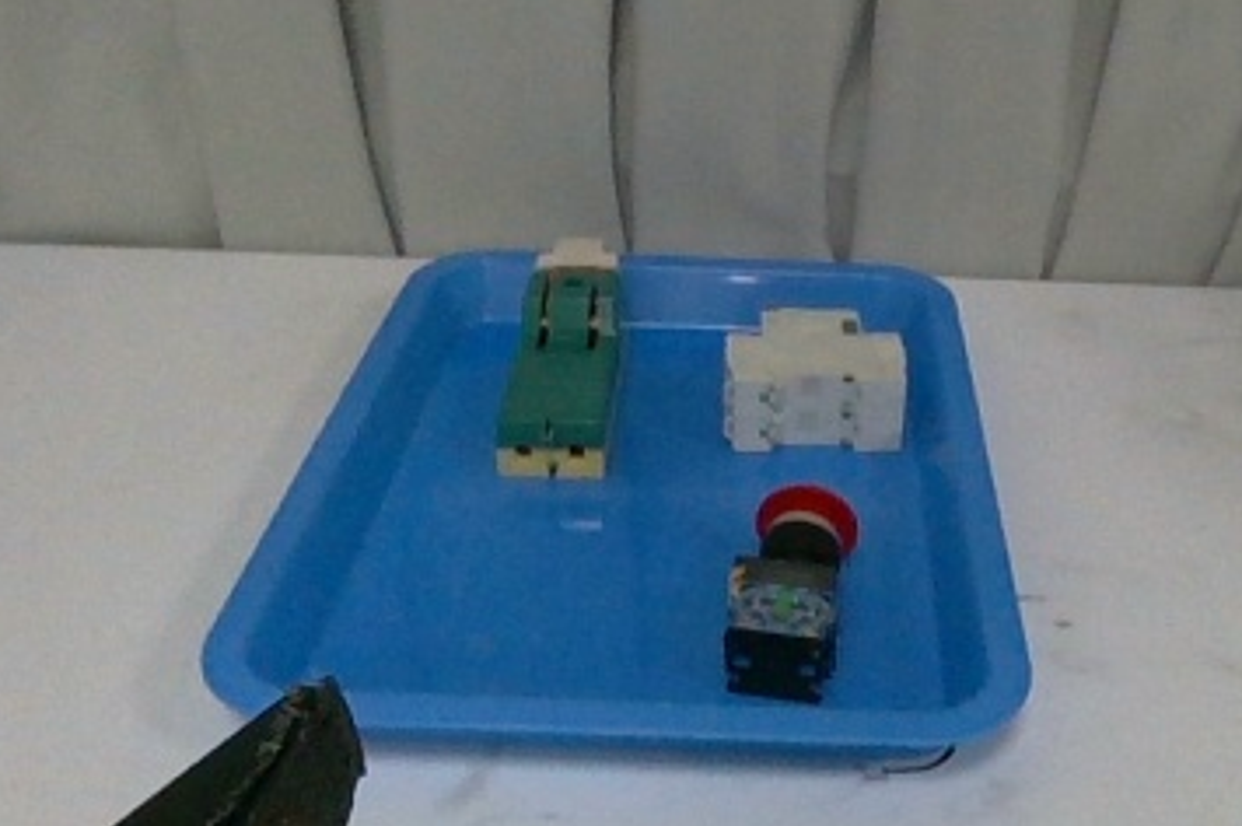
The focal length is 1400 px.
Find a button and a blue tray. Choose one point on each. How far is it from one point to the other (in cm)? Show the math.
Button: at (788, 586), depth ~ 47.6 cm
Blue tray: at (407, 593), depth ~ 51.7 cm
Gap in the image plane ~ 14.1 cm
Depth gap = 51.7 - 47.6 = 4.1 cm
Distance = sqrt(gap in the image plane**2 + depth gap**2) = sqrt(14.1**2 + 4.1**2) = 14.7 cm
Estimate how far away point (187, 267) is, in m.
0.748
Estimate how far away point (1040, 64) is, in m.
0.673
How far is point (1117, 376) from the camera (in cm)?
67.5
